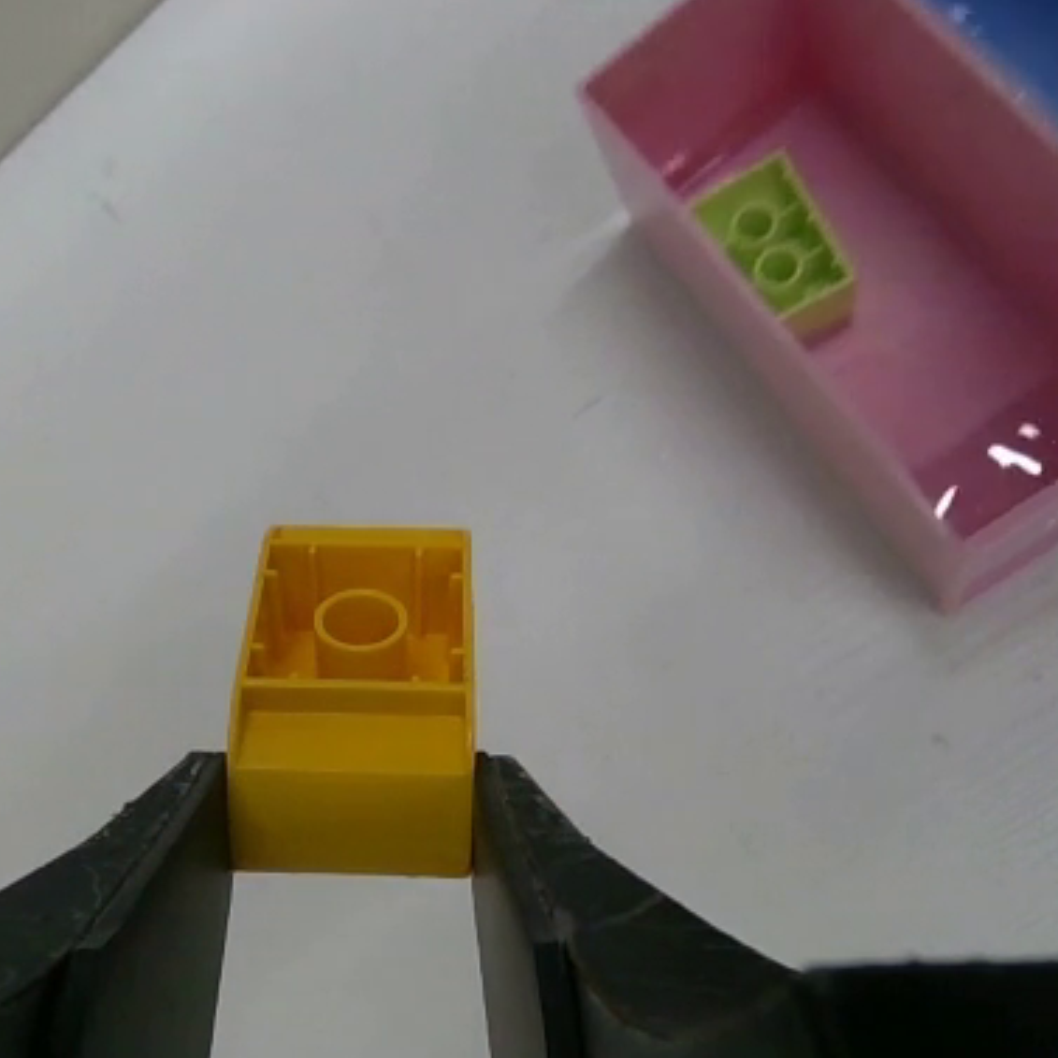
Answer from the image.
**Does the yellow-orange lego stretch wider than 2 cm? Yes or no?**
Yes

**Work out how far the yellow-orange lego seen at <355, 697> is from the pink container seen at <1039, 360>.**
26.0 cm

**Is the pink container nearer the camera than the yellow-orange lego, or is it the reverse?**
The yellow-orange lego

